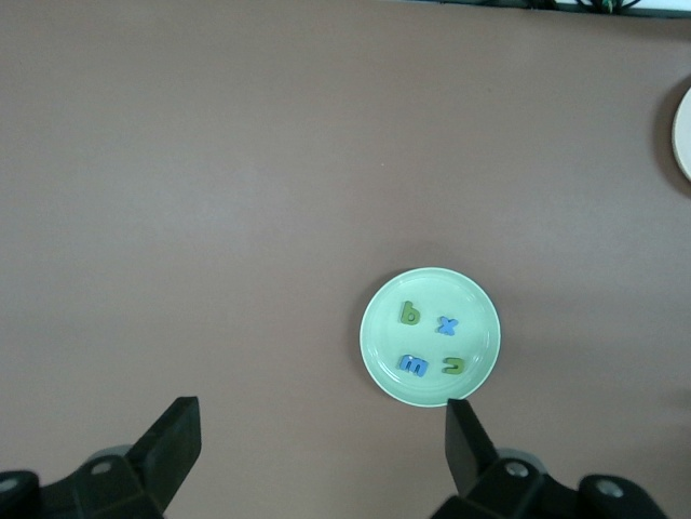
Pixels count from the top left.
depth of pixel x=133, y=210: 60.8 centimeters.
dist pixel x=323, y=146 to pixel x=341, y=52: 13.7 centimeters.
camera depth of pixel x=323, y=146: 60.6 centimeters.
camera-to-pixel x=332, y=420 distance: 62.5 centimeters.
point-to-point distance pixel x=105, y=374–pixel x=332, y=420: 34.5 centimeters.
real distance pixel x=648, y=41 to pixel x=34, y=26: 88.4 centimeters.
measured depth of pixel x=105, y=374: 61.9 centimeters.
lens-to-pixel x=34, y=26 distance: 59.4 centimeters.
